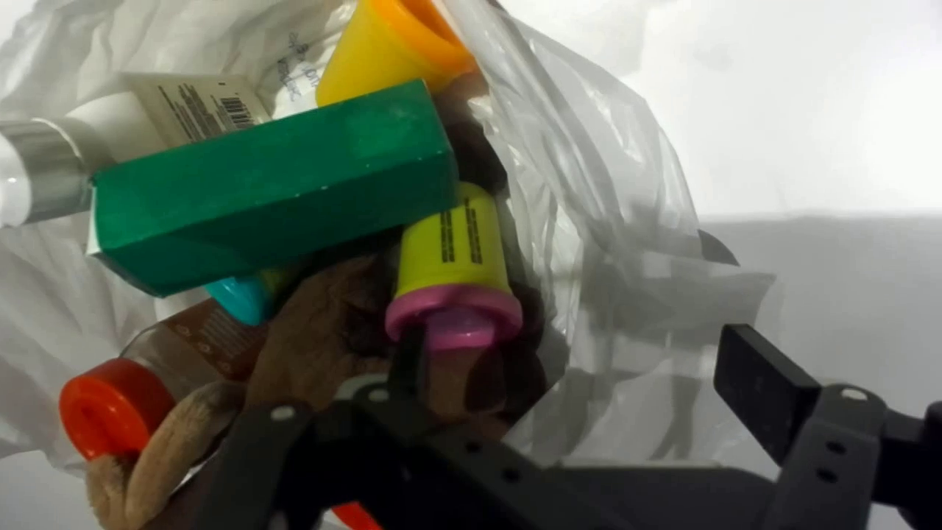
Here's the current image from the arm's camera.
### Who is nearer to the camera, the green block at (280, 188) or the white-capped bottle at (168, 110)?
The green block

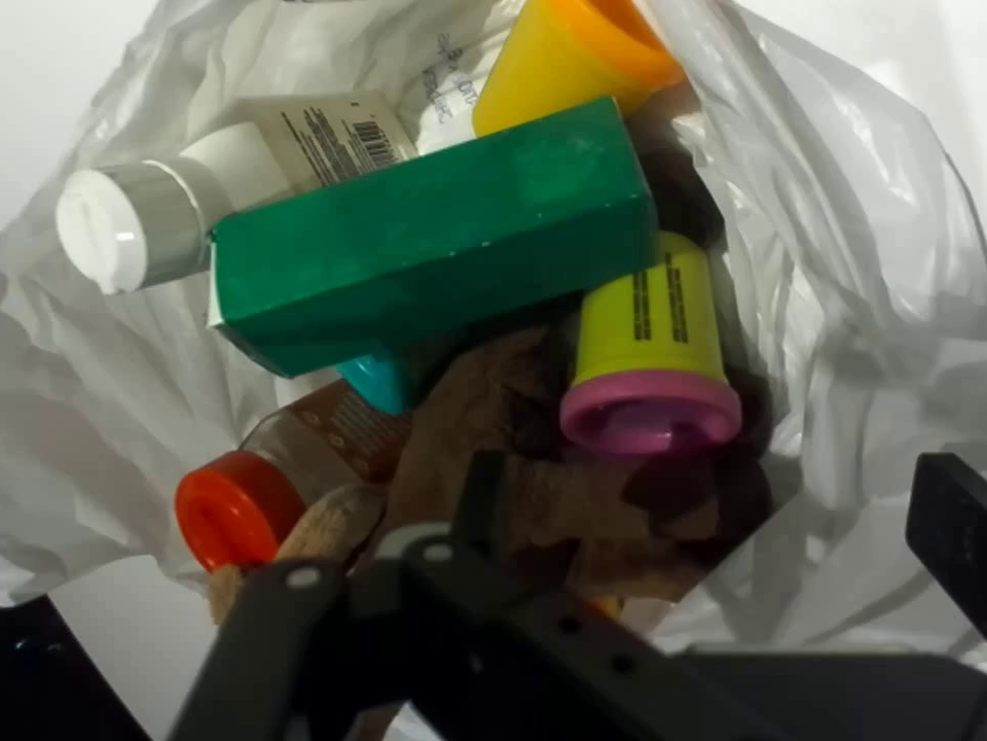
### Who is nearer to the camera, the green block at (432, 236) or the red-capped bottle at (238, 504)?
The green block

